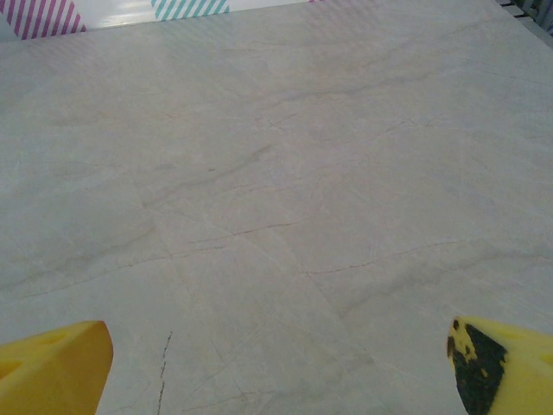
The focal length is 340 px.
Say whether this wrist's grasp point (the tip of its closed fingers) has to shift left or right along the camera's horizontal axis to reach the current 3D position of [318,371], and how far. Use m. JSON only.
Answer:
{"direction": "right", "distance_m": 0.018}

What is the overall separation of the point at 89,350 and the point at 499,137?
0.835 feet

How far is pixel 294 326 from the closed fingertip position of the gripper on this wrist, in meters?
0.07

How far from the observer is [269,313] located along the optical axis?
164mm

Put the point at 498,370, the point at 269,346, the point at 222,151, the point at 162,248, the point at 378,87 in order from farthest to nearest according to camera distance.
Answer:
1. the point at 378,87
2. the point at 222,151
3. the point at 162,248
4. the point at 269,346
5. the point at 498,370

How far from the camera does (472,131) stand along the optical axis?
229 mm

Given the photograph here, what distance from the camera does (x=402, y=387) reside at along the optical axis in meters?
0.14

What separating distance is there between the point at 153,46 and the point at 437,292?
0.36 metres

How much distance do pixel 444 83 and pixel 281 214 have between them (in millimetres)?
179

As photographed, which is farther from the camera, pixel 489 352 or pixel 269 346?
pixel 269 346

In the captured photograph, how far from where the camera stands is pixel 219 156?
0.24 meters

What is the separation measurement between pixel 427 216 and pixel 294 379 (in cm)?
11.3

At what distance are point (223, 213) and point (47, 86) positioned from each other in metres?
0.26

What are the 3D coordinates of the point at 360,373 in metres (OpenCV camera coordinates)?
(0.038, 0.070, 0.143)

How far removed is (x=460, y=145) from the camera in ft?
0.73

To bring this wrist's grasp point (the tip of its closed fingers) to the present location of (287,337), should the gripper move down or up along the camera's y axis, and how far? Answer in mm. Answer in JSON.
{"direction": "down", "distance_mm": 24}

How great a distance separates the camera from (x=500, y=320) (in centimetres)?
15.1

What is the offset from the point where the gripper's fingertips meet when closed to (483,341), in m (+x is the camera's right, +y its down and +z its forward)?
(0.048, -0.004, -0.014)

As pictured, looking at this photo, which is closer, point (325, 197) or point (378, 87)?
point (325, 197)

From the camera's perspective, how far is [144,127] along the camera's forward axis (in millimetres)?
269

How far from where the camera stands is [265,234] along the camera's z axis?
0.633ft

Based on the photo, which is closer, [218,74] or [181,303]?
[181,303]

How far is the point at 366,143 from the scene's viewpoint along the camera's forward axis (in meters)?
0.23

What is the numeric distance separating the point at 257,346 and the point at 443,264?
101mm

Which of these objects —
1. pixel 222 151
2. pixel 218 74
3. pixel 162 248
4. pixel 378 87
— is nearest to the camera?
pixel 162 248

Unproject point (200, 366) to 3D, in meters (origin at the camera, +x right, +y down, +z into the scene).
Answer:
(-0.033, 0.071, 0.152)

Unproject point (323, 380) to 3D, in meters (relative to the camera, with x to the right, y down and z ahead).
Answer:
(0.022, 0.073, 0.143)
